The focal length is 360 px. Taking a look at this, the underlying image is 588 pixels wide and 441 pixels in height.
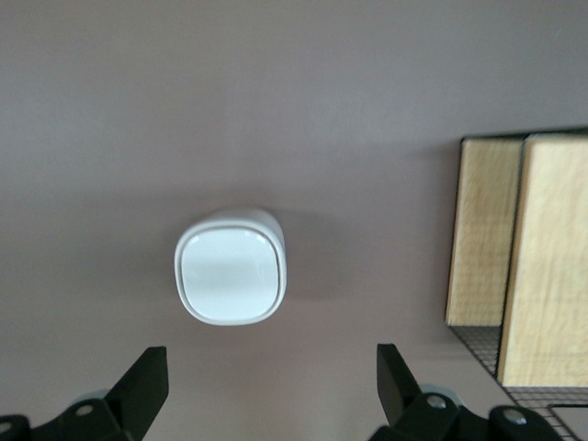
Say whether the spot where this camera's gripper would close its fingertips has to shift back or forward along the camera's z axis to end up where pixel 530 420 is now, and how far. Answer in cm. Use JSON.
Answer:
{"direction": "back", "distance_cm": 6.9}

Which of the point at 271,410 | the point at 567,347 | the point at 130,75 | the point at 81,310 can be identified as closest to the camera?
the point at 567,347

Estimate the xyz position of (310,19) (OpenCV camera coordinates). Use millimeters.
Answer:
(17, -283, 495)

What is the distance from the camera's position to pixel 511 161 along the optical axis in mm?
514

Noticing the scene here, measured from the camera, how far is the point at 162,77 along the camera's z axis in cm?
50.8

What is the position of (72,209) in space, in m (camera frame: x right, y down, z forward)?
(-0.350, -0.017, 0.544)

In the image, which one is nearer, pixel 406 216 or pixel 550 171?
pixel 550 171

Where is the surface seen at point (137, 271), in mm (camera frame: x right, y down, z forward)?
(-257, 81, 564)

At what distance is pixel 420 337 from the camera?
58.9 centimetres

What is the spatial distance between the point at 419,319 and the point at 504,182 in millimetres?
252

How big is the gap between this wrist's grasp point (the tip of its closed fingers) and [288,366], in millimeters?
482

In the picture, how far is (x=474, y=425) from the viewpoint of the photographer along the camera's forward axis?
3.65 inches

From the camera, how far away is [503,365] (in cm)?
41.9

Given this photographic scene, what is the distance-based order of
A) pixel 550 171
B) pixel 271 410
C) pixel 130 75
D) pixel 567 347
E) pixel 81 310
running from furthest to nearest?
pixel 271 410, pixel 81 310, pixel 130 75, pixel 567 347, pixel 550 171

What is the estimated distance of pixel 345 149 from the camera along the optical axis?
530mm

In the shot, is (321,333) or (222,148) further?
(321,333)

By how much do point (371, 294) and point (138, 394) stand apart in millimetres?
496

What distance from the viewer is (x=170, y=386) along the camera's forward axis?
1.978ft

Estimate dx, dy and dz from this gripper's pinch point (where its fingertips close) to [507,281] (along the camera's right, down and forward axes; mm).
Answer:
(255, 18, 256)

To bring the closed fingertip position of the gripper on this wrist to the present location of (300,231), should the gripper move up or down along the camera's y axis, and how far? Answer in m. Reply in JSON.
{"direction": "up", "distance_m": 0.036}

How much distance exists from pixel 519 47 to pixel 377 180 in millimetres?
275

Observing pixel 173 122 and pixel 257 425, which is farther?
pixel 257 425

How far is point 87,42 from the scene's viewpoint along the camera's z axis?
1.635 feet

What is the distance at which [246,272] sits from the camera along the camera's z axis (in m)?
0.421

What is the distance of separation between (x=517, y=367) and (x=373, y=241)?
0.805ft

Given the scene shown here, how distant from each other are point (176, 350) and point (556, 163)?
594 millimetres

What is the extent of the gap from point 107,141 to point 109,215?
11.3 centimetres
